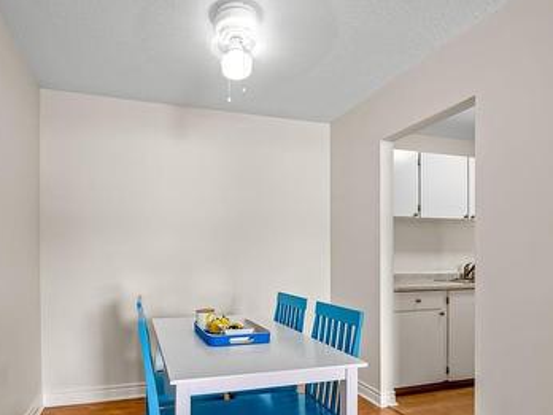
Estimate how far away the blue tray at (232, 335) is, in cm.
173.4
